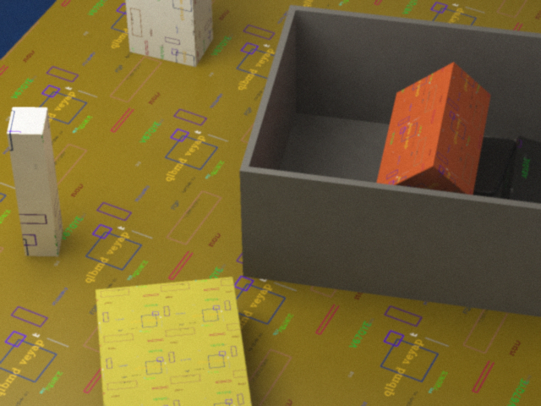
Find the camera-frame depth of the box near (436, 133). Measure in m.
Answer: Roughly 2.07 meters from the viewpoint.
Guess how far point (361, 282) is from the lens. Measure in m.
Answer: Its depth is about 2.13 meters.
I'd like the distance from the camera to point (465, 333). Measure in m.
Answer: It's about 2.09 meters away.
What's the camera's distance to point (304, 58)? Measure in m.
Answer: Approximately 2.29 meters.
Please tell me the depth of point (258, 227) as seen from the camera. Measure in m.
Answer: Point (258, 227) sits about 2.10 meters away.
